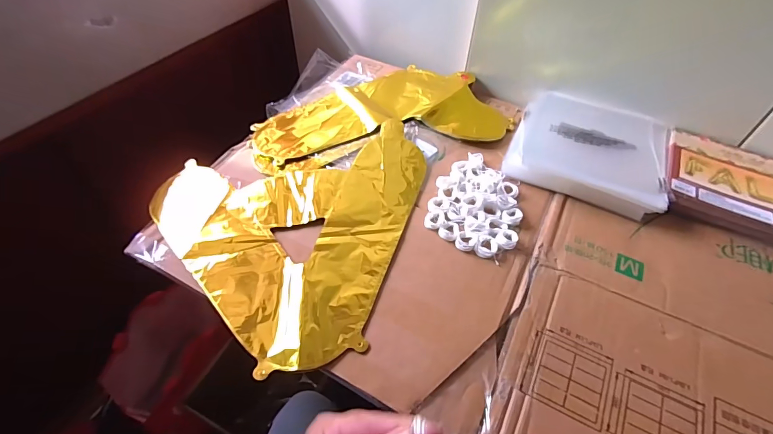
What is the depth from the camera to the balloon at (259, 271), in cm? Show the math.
Opposite edges: (153, 221), (426, 166)
Physical size parallel to the image plane: about 36.6 cm
Apparent size = sqrt((426 - 153)^2 + (221 - 166)^2) = 278 px
Focal length: about 400 px
Depth = focal length * physical size / apparent size = 400 * 36.6 / 278 = 52.7 cm
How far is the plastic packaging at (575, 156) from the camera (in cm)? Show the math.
Opposite edges: (510, 142), (668, 196)
Physical size parallel to the image plane: about 26.3 cm
Apparent size = sqrt((668 - 510)^2 + (196 - 142)^2) = 167 px
Depth = focal length * physical size / apparent size = 400 * 26.3 / 167 = 63.0 cm
